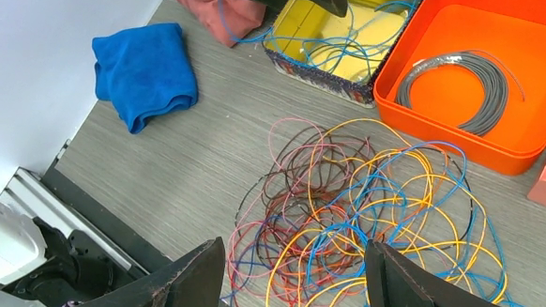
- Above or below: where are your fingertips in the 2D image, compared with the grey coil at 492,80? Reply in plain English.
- The fingertips appear below the grey coil at 492,80 in the 2D image.
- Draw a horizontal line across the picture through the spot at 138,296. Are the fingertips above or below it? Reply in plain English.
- In the picture, the fingertips are above the spot at 138,296.
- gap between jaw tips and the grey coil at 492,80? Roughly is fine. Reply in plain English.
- The gap between the jaw tips and the grey coil at 492,80 is about 39 centimetres.
